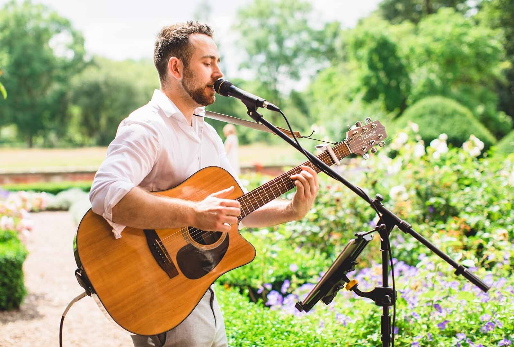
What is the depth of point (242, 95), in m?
2.057
